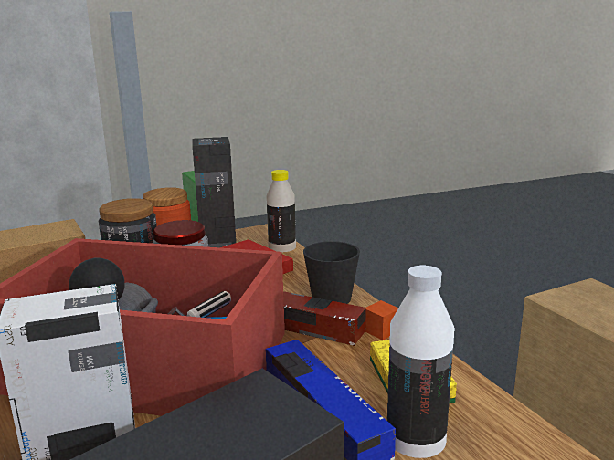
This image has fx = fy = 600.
**Now determine: point (482, 335) or the box @ (65, 371), which is farther from the camera?**
Point (482, 335) is more distant.

**Now determine: the cup @ (332, 273) or point (226, 426), which is farther from the camera?**
The cup @ (332, 273) is more distant.

**Now determine: point (273, 318) or the bottle @ (420, 366), which is farther from the camera?**
Point (273, 318) is more distant.

**Now determine: point (394, 347) or point (240, 277), which is farther from the camera?**
Point (240, 277) is more distant.

**Now determine: point (266, 347) or point (52, 377), which is farther from the camera?**
Point (266, 347) is more distant.

